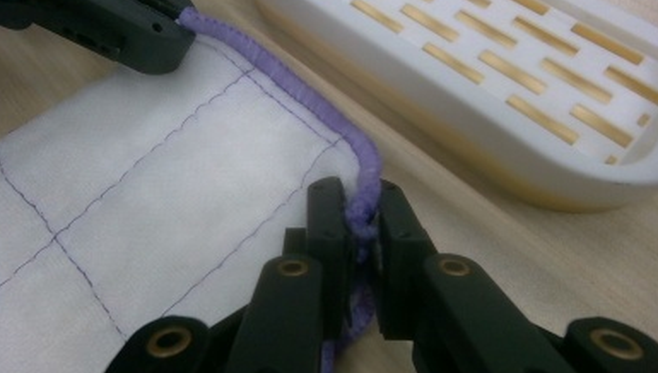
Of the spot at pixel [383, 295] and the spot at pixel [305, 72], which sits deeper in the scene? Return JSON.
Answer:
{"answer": "spot at pixel [305, 72]"}
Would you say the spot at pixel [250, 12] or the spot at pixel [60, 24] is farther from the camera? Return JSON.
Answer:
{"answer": "spot at pixel [250, 12]"}
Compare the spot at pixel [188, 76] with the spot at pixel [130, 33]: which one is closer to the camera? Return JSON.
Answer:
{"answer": "spot at pixel [130, 33]"}
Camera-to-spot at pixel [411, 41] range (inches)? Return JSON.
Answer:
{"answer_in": 4.9}
